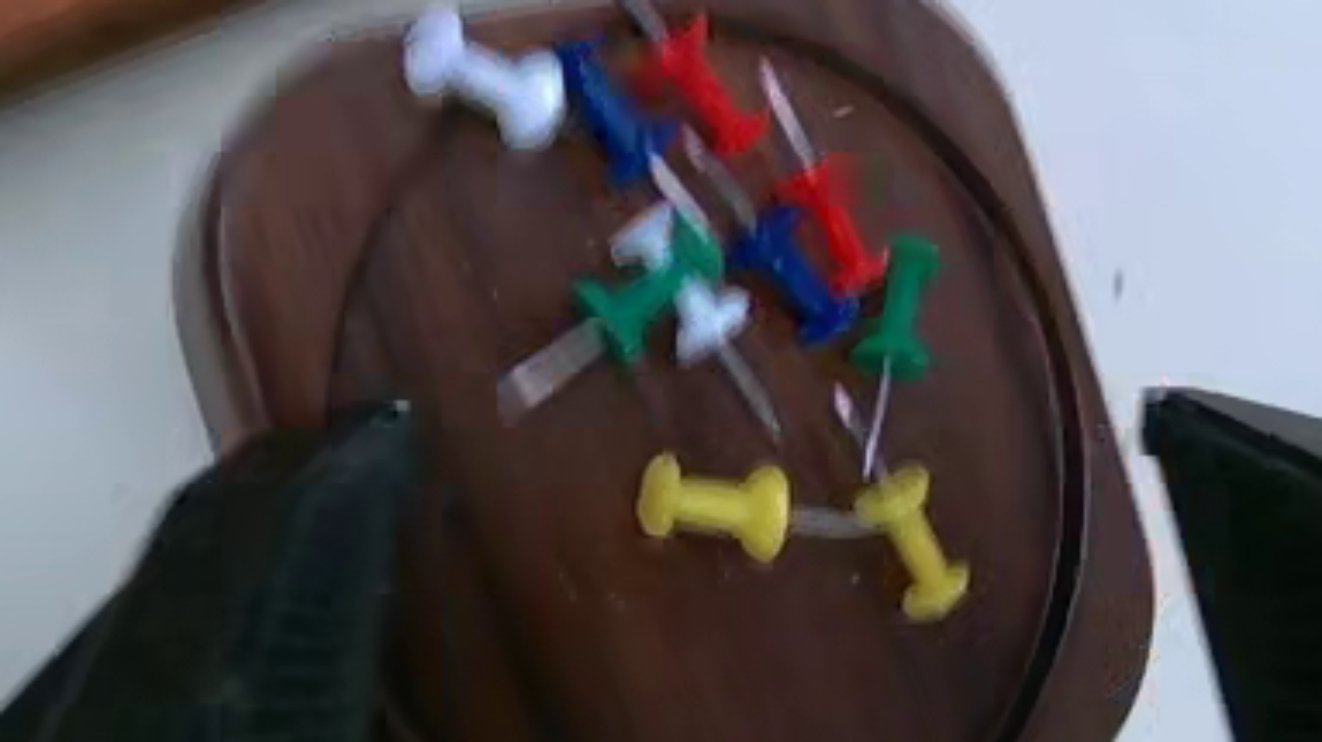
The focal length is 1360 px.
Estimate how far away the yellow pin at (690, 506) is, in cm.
13.3
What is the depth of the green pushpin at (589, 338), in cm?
13.0
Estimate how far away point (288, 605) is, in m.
0.07
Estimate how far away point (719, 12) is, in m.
0.13
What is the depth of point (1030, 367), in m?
0.15
